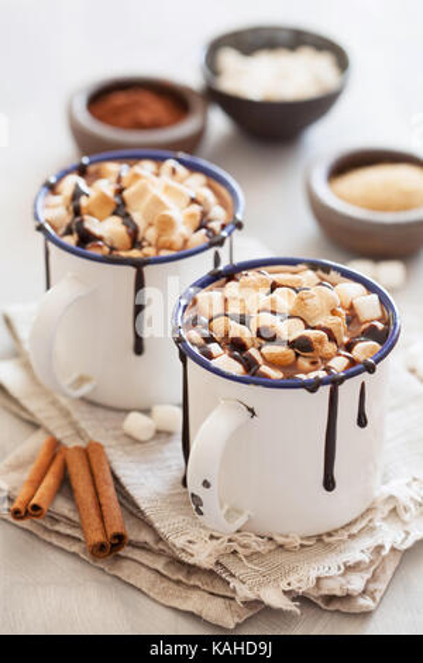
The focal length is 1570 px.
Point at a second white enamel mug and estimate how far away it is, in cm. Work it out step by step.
Location: (281, 436)
Edges: (270, 532), (303, 261)
Apparent size = sqrt((303 - 270)^2 + (532 - 261)^2) = 273 px
Actual size ≈ 10.3 cm
Distance = focal length * actual size / apparent size = 1570 * 10.3 / 273 = 59.2 cm
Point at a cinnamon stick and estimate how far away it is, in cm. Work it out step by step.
Location: (86, 502)
Edges: (74, 447), (100, 557)
Apparent size = sqrt((100 - 74)^2 + (557 - 447)^2) = 113 px
Actual size ≈ 4.5 cm
Distance = focal length * actual size / apparent size = 1570 * 4.5 / 113 = 62.5 cm
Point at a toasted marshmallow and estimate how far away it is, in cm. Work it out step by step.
Location: (315, 303)
Edges: (291, 313), (337, 295)
Apparent size = sqrt((337 - 291)^2 + (313 - 295)^2) = 49 px
Actual size ≈ 1.9 cm
Distance = focal length * actual size / apparent size = 1570 * 1.9 / 49 = 60.9 cm
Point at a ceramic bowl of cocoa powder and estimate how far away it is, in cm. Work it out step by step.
Location: (137, 114)
Edges: (68, 116), (206, 114)
Apparent size = sqrt((206 - 68)^2 + (116 - 114)^2) = 138 px
Actual size ≈ 7.6 cm
Distance = focal length * actual size / apparent size = 1570 * 7.6 / 138 = 86.5 cm
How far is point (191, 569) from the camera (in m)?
0.615
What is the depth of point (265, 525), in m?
0.611
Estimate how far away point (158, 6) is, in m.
1.083
